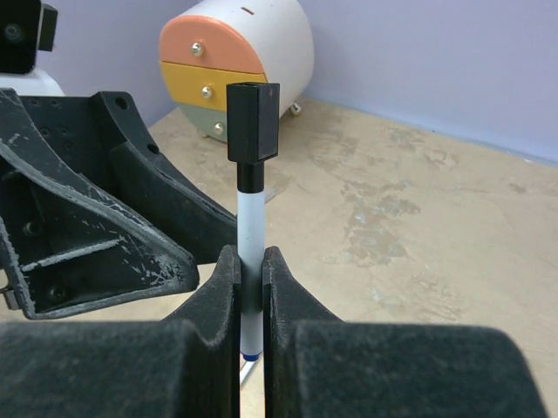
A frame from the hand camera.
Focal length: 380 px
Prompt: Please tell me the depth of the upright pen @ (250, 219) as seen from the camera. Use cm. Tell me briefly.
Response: The upright pen @ (250, 219) appears at a camera distance of 12.0 cm.

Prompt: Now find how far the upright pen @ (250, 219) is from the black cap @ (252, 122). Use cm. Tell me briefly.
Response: The upright pen @ (250, 219) lies at a distance from the black cap @ (252, 122) of about 3.1 cm.

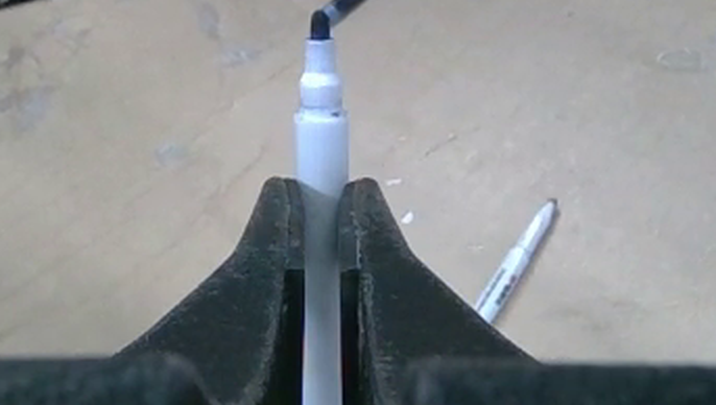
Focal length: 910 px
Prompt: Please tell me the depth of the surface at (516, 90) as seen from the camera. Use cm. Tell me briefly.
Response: The surface at (516, 90) appears at a camera distance of 45.1 cm.

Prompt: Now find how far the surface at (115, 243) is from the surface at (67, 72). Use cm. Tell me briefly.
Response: The surface at (115, 243) lies at a distance from the surface at (67, 72) of about 13.8 cm.

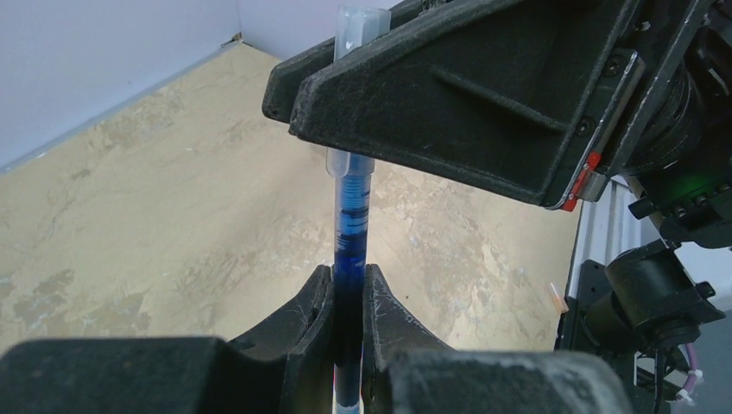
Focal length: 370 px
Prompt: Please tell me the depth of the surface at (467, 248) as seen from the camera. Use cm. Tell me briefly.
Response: The surface at (467, 248) appears at a camera distance of 50.7 cm.

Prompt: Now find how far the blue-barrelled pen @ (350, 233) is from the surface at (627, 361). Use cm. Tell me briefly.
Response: The blue-barrelled pen @ (350, 233) lies at a distance from the surface at (627, 361) of about 46.5 cm.

